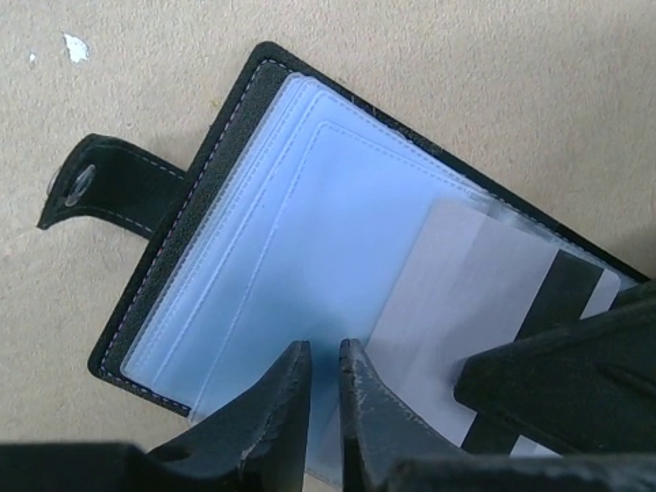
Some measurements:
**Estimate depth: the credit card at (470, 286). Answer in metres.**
Around 0.149m

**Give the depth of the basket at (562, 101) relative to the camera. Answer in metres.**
The camera can't see the basket from here.

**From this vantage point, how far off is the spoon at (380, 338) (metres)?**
I can't tell, because I don't see any spoon.

